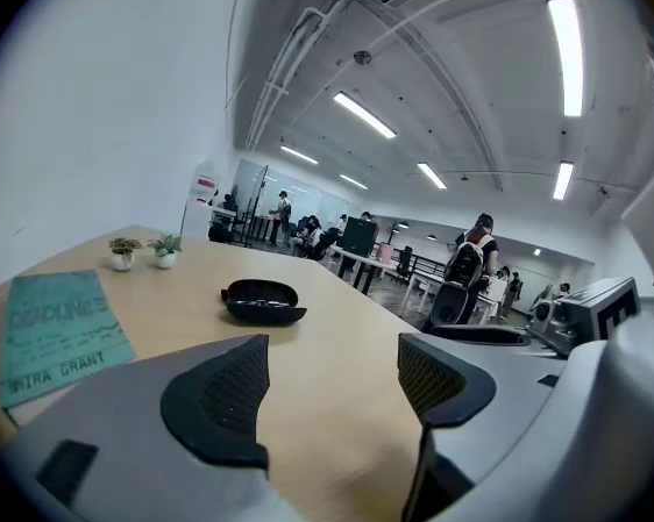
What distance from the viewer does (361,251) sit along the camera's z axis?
2.326m

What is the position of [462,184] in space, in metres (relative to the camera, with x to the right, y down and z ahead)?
(3.969, -2.204, 4.038)

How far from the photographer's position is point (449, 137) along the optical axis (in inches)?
104.09

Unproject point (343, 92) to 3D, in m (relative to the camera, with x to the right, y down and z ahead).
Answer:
(0.206, -2.292, 1.778)

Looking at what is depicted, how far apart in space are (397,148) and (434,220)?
227.8 cm

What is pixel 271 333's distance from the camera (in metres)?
0.324

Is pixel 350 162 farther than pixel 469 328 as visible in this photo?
Yes

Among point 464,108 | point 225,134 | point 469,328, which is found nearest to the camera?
point 469,328

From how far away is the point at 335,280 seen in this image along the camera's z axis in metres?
0.821

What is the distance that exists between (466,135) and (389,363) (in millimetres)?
4204

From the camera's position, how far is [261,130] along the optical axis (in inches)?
133.53

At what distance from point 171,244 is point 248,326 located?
314 mm

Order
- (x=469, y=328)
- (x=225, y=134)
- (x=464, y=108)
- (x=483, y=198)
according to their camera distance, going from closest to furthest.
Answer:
(x=469, y=328), (x=464, y=108), (x=225, y=134), (x=483, y=198)

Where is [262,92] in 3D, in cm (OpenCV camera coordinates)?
(-104.4, -258.8, 195.3)

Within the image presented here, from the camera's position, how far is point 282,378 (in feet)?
0.749

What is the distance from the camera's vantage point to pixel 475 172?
3.066 metres

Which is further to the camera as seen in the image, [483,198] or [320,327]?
[483,198]

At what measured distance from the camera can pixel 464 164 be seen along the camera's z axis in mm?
3212

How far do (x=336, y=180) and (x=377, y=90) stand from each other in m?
2.838

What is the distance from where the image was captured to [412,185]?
4.634 metres

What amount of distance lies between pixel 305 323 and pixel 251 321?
123 mm

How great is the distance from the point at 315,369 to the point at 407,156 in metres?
5.208

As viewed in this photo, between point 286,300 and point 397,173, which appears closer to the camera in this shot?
point 286,300
